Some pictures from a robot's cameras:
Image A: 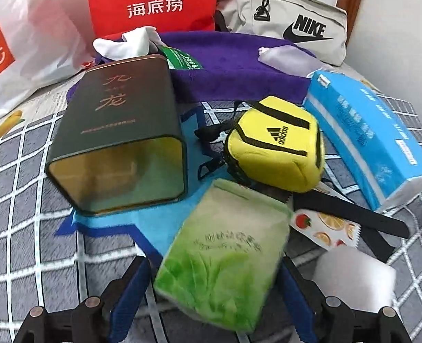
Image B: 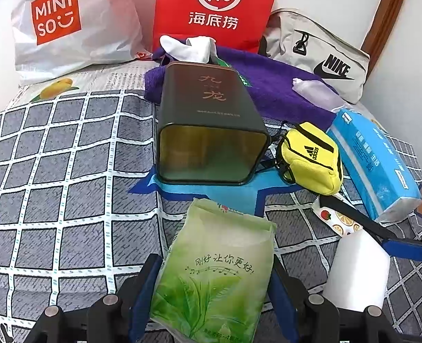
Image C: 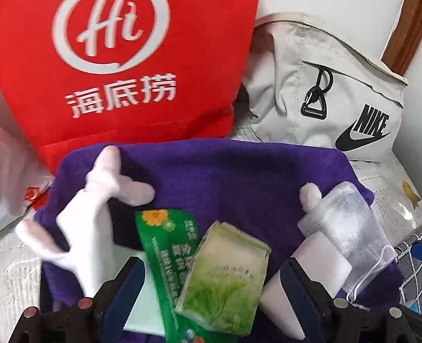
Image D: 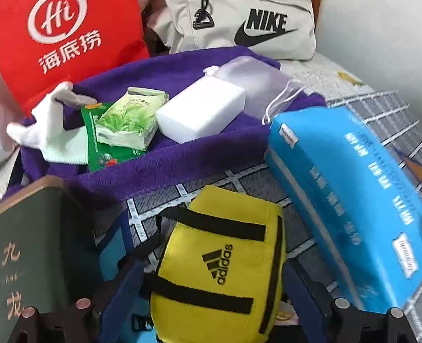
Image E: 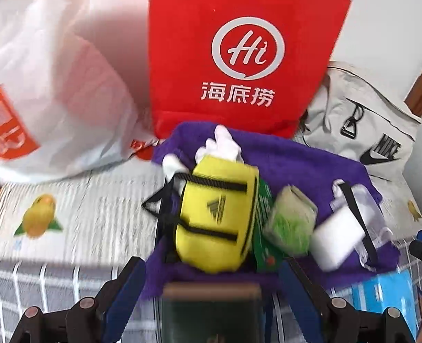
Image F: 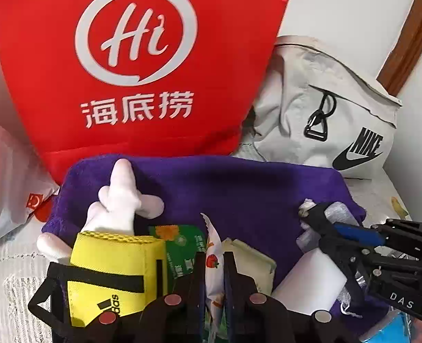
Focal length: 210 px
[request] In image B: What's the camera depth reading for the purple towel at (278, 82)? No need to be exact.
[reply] 15 in
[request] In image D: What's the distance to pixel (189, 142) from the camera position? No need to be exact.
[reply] 6 in
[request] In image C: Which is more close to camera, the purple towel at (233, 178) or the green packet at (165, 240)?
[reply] the green packet
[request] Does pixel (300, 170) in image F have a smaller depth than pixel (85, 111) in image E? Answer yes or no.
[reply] no
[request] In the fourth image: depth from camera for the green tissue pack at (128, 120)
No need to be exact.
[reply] 7 in
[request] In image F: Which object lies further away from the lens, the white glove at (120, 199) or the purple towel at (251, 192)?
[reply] the purple towel
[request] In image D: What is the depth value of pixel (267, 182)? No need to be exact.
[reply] 7 in
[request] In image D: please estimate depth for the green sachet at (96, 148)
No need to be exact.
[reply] 7 in
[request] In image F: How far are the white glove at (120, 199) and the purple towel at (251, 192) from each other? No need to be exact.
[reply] 6 in
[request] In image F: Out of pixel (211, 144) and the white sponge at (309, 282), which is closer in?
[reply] the white sponge at (309, 282)
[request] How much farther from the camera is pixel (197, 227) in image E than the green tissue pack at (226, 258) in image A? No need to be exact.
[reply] 4 in
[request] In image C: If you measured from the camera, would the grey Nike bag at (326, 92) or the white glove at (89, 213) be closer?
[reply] the white glove
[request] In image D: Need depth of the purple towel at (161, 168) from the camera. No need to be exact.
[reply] 6 in
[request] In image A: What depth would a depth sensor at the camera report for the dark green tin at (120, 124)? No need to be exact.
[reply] 4 in
